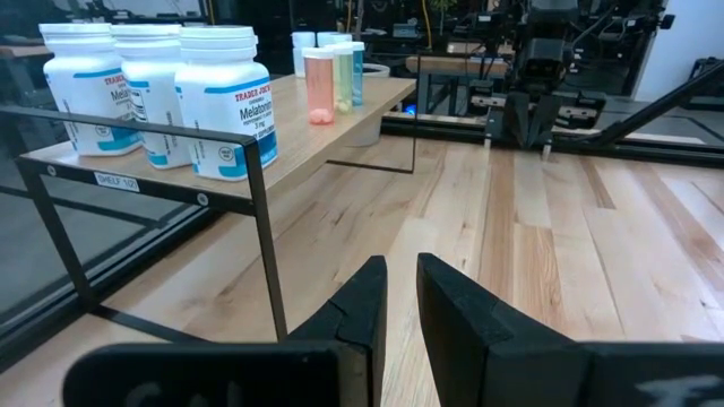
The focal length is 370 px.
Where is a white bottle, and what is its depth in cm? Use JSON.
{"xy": [84, 75], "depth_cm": 22.7}
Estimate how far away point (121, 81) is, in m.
0.24
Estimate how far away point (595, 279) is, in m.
0.36
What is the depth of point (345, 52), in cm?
32.8
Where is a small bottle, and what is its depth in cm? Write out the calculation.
Pixel: (318, 55)
Edges: (317, 48), (319, 123)
Size in the image = √((319 - 317)² + (123 - 48)²) = 75 px
Physical size ≈ 6.1 cm
Distance = focal length · physical size / size in the image = 370 · 6.1 / 75 = 30.1 cm
